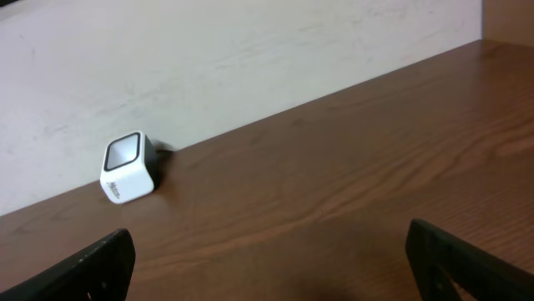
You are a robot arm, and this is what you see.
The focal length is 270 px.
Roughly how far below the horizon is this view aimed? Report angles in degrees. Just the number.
30

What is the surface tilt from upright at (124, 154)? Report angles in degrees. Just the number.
70

